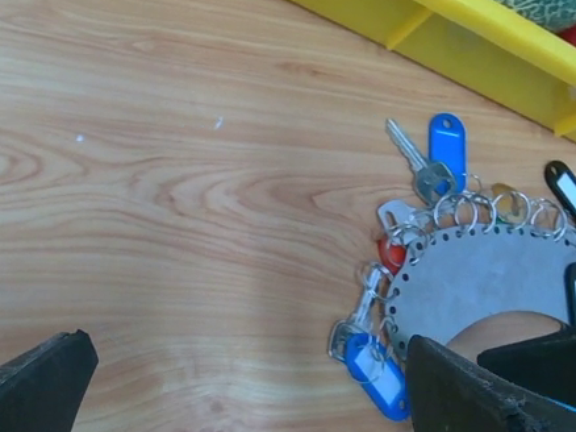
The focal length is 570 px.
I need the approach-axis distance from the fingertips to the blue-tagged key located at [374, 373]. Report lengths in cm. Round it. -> 6 centimeters
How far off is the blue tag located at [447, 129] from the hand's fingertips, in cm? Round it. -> 23 centimeters
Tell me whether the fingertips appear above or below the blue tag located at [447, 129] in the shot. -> below
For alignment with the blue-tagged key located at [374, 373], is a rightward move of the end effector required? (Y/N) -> Y
